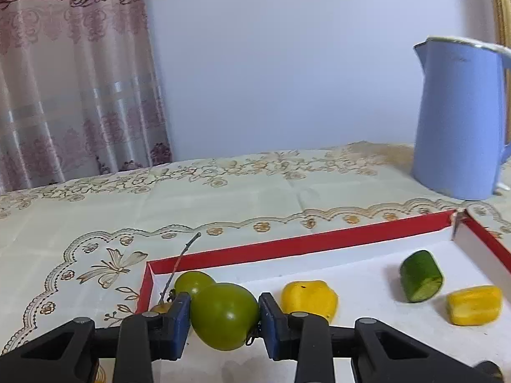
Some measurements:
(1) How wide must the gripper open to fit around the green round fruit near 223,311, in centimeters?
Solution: 2.8 centimeters
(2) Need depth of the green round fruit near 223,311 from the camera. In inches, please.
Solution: 5.0 inches
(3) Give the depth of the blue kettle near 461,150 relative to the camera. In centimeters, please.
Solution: 33.3 centimeters
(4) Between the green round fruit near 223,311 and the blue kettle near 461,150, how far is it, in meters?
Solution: 0.414 meters
